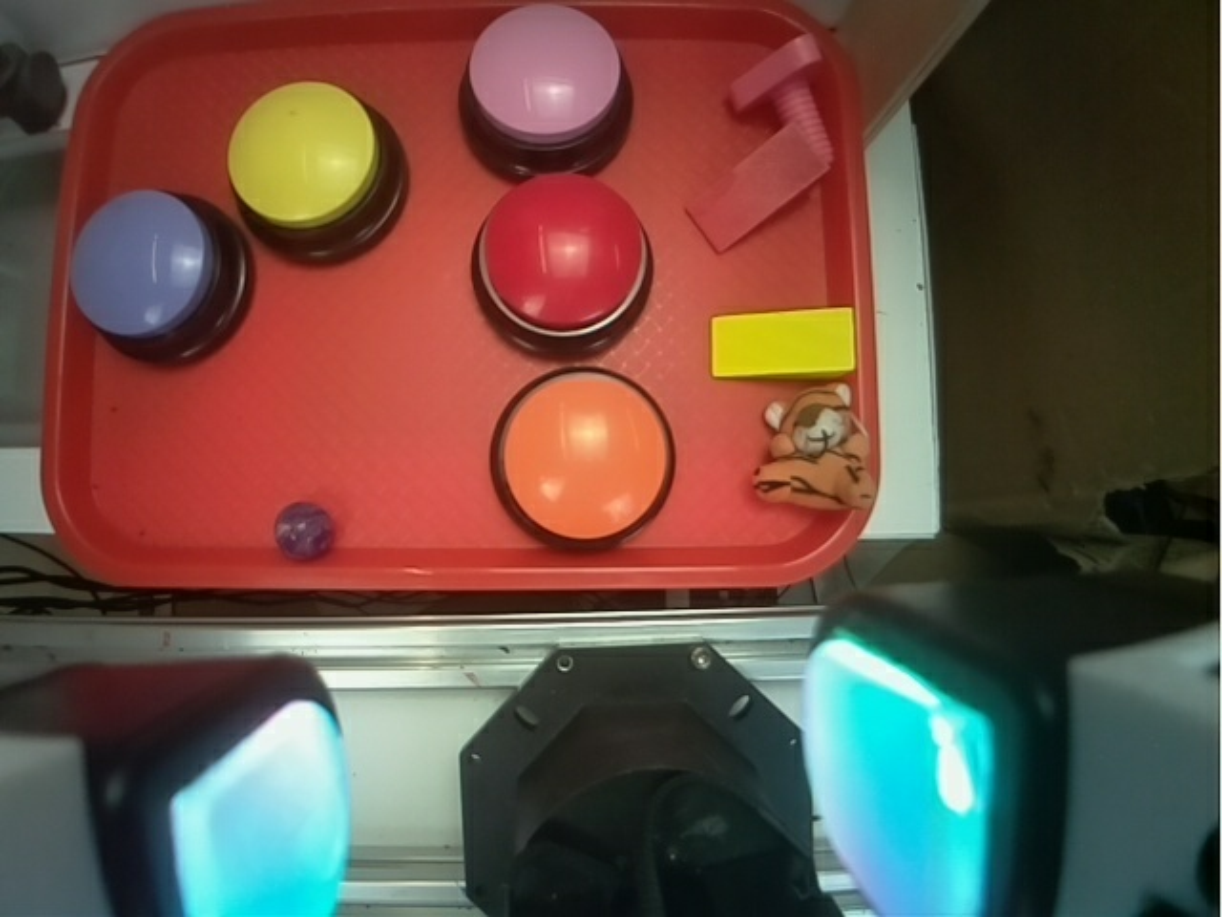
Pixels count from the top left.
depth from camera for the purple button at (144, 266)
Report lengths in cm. 27.4 centimeters.
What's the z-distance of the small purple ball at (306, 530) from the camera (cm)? 28.1 centimeters.
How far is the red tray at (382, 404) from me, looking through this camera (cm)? 30.4 centimeters.
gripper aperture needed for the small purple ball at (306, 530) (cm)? 2.6 centimeters.
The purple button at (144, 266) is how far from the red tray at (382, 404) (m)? 0.124 meters.
